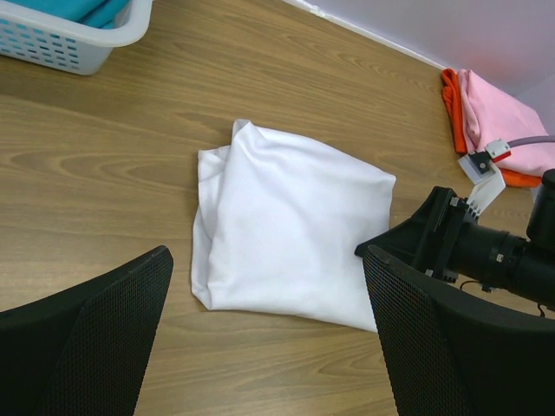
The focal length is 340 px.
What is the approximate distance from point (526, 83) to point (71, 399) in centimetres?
98.4

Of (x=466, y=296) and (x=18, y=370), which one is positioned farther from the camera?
(x=466, y=296)

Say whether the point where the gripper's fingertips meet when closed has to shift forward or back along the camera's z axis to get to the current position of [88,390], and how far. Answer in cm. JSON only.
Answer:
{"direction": "back", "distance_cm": 6.3}

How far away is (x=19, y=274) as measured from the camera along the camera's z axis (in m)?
0.272

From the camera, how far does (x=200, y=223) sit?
350mm

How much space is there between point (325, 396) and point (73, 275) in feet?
0.930

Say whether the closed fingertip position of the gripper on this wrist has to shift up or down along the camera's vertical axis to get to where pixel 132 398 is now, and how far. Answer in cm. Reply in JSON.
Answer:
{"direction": "down", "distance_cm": 4.3}

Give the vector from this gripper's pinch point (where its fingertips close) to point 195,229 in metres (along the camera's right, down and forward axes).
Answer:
(-0.080, -0.001, 0.199)

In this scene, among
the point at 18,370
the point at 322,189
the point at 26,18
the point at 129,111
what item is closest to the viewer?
the point at 18,370

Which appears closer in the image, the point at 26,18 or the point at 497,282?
the point at 26,18

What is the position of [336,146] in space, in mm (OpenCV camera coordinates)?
(81, -93, 480)

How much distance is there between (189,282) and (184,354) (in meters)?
0.066

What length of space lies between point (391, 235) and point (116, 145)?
306mm

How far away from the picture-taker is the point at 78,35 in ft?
0.791

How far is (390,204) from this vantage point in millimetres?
455

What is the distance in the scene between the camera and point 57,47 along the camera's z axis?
0.909 feet

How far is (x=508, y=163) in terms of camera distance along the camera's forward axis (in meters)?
0.600

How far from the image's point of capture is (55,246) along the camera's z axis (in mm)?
289

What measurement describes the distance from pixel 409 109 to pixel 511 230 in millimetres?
306

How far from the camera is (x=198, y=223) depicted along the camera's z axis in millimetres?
349

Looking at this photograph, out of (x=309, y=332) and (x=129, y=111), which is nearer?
(x=129, y=111)

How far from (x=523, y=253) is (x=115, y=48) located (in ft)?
1.501

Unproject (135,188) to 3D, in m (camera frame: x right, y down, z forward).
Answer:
(-0.142, -0.023, 0.334)

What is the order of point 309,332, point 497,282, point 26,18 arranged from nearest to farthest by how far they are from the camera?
point 26,18, point 497,282, point 309,332

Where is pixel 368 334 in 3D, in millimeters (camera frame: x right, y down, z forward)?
(109, 151, 418)

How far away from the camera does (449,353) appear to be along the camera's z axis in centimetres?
7.6

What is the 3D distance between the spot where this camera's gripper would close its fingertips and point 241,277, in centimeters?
19.2
